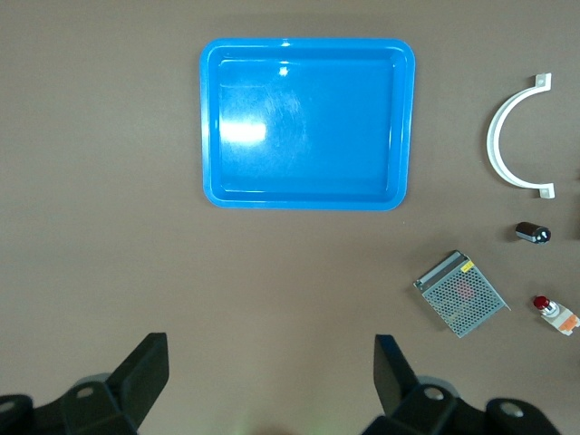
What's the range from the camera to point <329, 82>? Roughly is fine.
Close to 57 cm.
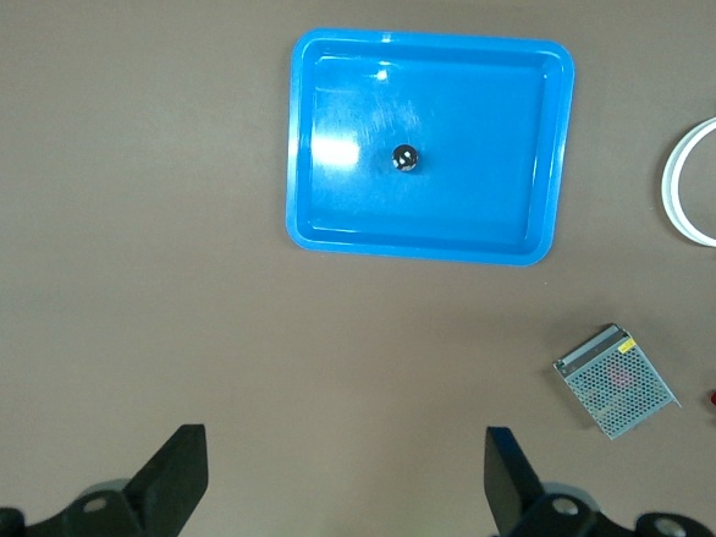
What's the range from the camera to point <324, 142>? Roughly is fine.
Close to 61 cm.
